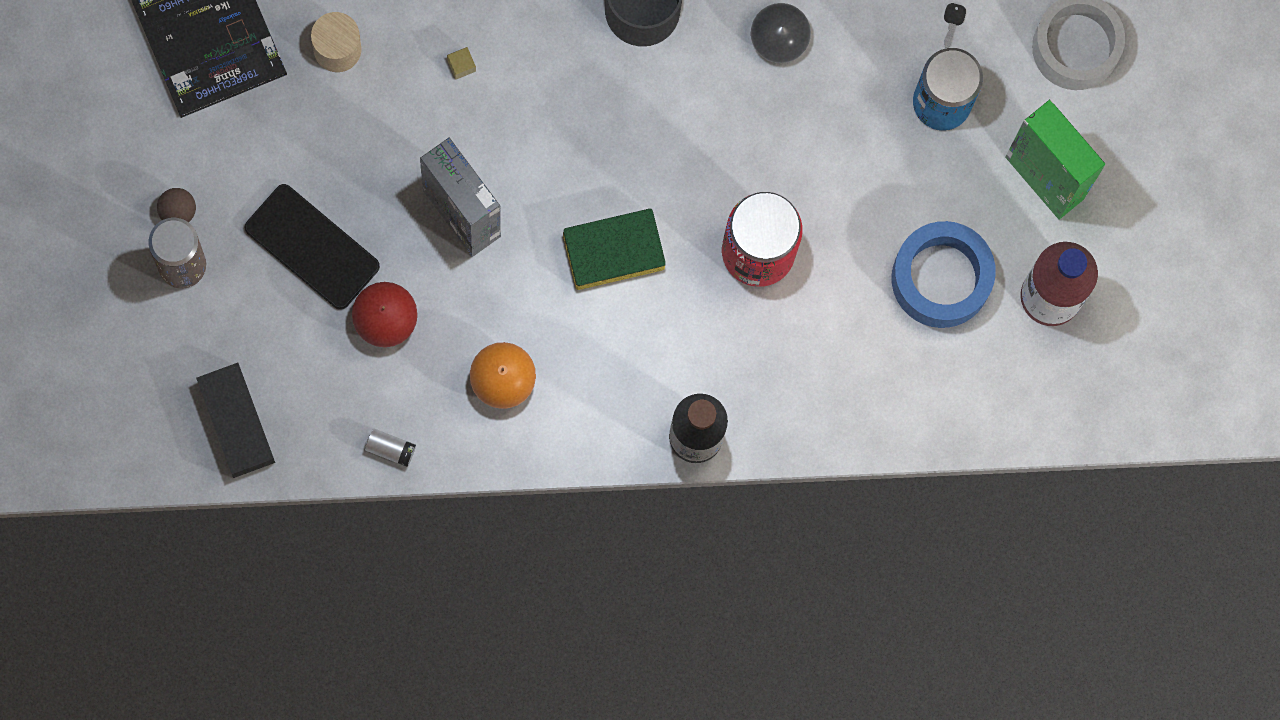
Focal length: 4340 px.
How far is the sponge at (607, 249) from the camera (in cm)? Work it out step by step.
True size ~ 10.1 cm
Endpoints: (569, 259), (659, 238)
Size in pixels = sqrt((659 - 569)**2 + (259 - 238)**2) = 92 px
Depth = focal length * true size / size in pixels = 4340 * 10.1 / 92 = 476.5 cm
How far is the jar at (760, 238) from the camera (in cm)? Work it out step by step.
True size ~ 7.9 cm
Endpoints: (726, 227), (796, 250)
Size in pixels = sqrt((796 - 726)**2 + (250 - 227)**2) = 74 px
Depth = focal length * true size / size in pixels = 4340 * 7.9 / 74 = 463.3 cm
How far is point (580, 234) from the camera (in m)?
4.759
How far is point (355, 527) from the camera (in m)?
5.617
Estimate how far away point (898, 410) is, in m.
4.767
